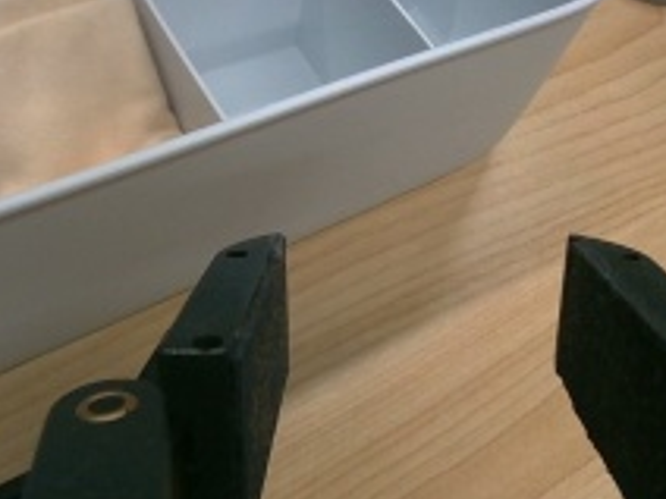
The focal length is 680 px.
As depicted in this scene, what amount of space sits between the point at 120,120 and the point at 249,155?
1.99 inches

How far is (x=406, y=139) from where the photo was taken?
18.2 centimetres

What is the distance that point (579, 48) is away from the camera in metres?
0.280

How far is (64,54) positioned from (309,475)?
0.121m

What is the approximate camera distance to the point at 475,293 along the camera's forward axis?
0.214m

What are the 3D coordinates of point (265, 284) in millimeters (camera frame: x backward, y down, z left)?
(-90, 5, 9)

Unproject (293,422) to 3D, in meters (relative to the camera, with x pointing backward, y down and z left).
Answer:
(-0.185, 0.047, 0.010)

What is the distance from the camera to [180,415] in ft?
0.243

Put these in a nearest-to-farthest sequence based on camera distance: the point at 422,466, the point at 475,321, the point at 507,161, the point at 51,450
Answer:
the point at 51,450 < the point at 422,466 < the point at 475,321 < the point at 507,161

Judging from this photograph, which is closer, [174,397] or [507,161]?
[174,397]

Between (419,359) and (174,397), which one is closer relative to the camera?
(174,397)

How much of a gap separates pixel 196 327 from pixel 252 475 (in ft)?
0.061

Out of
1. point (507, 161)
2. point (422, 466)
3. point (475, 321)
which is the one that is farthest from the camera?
point (507, 161)

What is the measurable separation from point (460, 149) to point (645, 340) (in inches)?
5.68

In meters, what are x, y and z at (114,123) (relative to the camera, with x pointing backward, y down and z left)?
(-0.175, -0.032, 0.055)

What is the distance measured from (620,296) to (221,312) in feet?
0.159

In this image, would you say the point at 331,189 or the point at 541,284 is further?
the point at 541,284

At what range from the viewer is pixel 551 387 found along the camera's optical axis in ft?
0.665

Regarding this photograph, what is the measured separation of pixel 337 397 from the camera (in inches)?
7.49

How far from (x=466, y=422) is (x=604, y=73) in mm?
163

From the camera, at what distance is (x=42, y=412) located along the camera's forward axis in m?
0.175

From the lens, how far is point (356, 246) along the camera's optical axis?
0.705 ft

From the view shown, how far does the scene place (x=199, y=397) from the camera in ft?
0.241
